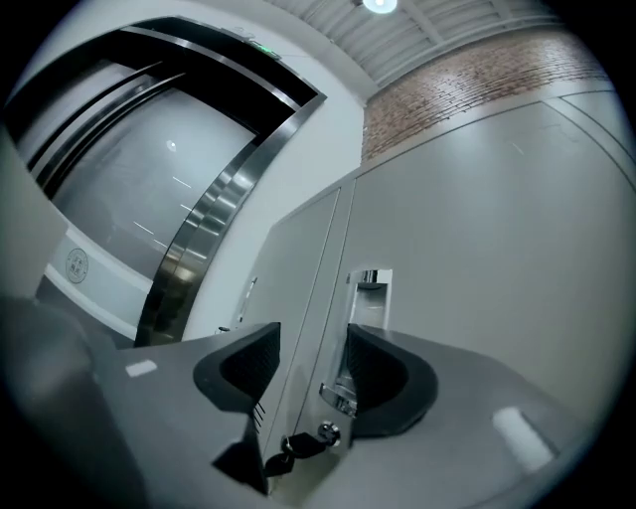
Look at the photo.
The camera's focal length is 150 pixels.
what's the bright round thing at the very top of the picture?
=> ceiling light
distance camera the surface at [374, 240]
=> About 13.0 cm.
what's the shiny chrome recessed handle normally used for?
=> pulling a door open
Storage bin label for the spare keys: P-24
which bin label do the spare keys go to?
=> P-24
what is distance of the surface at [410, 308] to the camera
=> The depth is 8.1 cm.
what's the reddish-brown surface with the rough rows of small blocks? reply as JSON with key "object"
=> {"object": "brick wall"}
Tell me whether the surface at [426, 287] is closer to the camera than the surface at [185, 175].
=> yes
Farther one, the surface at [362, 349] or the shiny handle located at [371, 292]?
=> The shiny handle located at [371, 292] sits farther back.
